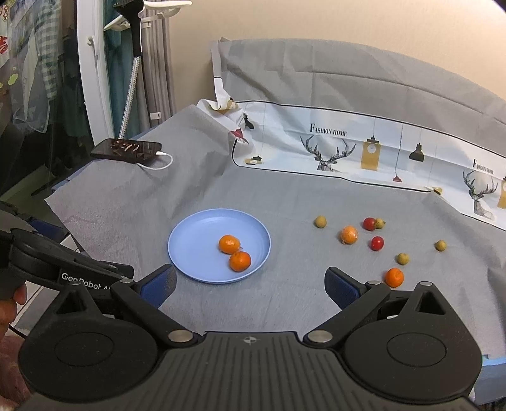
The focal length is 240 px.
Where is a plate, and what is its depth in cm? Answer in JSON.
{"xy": [194, 251], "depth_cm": 45.1}
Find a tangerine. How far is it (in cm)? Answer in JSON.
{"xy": [239, 261], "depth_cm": 40.4}
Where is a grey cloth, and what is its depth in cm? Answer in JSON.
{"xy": [313, 73], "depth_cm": 66.6}
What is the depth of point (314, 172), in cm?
72.0
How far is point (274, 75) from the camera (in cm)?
70.6
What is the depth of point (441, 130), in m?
0.56
